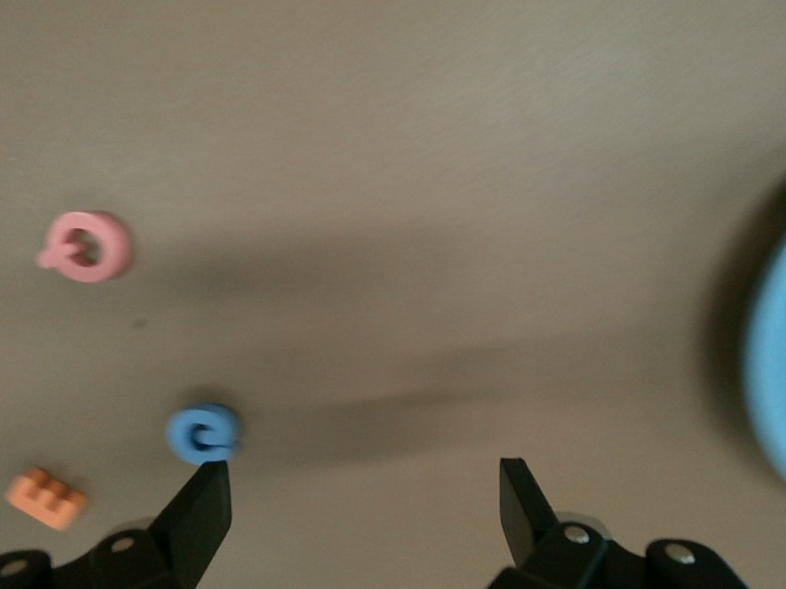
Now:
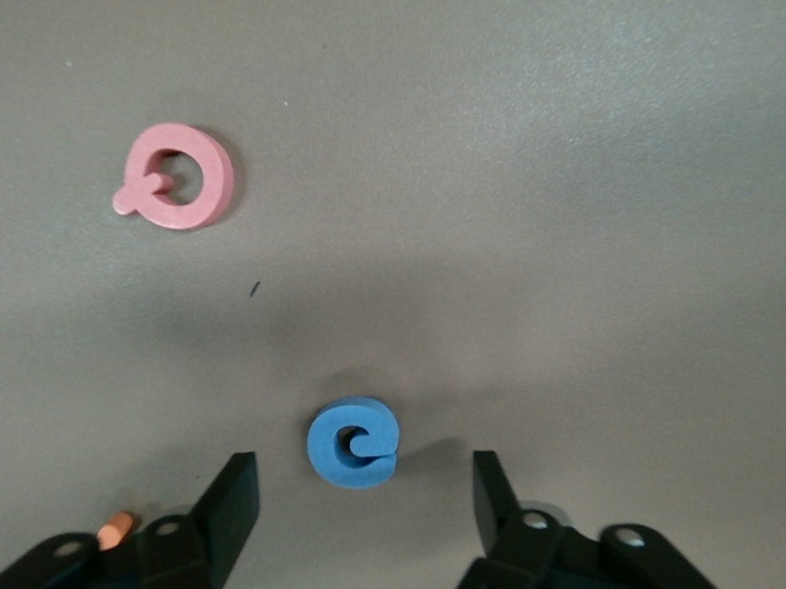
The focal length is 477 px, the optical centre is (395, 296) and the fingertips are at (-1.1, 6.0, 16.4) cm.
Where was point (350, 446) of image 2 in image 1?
[197, 436]
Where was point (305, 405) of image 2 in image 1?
[170, 405]
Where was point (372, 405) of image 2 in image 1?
[216, 410]
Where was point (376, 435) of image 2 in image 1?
[217, 430]
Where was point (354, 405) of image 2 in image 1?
[201, 409]
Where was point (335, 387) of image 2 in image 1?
[193, 394]
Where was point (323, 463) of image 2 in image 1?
[177, 446]
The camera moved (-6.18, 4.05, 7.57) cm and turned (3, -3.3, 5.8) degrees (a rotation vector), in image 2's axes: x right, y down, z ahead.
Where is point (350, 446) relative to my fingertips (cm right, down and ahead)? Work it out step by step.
Same point in image 1: (197, 436)
Lens distortion: small
With the camera's turn undone = (197, 436) rotated by (-3, 3.3, -5.8) degrees = (241, 478)
Parallax in x = 241 - 350 = -109 px
Pixels from centre = 241 - 395 = -154 px
Depth = (focal length · move right - pixels from centre · move ahead) / parallax = (477 · (-6.18) - (-154) · 7.57) / (-109) = (-2947.86 - (-1165.78)) / (-109) = -1782.08 / (-109) = 16.3 cm
Right of the camera = (x - centre x) · depth / focal length = (350 - 395) · 16.3 / 477 = -1.5 cm
Down from the camera = (y - centre y) · depth / focal length = (446 - 296) · 16.3 / 477 = 5.1 cm
From the fingertips = (right, down, depth) - fingertips = (-1.5, 5.1, 16.3) - (-1.1, 6.0, 16.4) = (-0.4, -0.9, -0.1) cm
Is that point where the fingertips would close? yes
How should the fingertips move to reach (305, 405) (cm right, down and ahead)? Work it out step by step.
Same point in image 1: (170, 405)
Lens distortion: small
With the camera's turn undone = (170, 405) rotated by (-3, 3.3, -5.8) degrees = (213, 449)
Parallax in x = 213 - 305 = -92 px
Pixels from centre = 213 - 395 = -182 px
Depth = (focal length · move right - pixels from centre · move ahead) / parallax = (477 · (-6.18) - (-182) · 7.57) / (-92) = (-2947.86 - (-1377.74)) / (-92) = -1570.12 / (-92) = 17.1 cm
Right of the camera = (x - centre x) · depth / focal length = (305 - 395) · 17.1 / 477 = -3.2 cm
Down from the camera = (y - centre y) · depth / focal length = (405 - 296) · 17.1 / 477 = 3.9 cm
From the fingertips = (right, down, depth) - fingertips = (-3.2, 3.9, 17.1) - (-1.1, 6.0, 16.4) = (-2.1, -2.1, 0.7) cm
Is that point where the fingertips would close? no
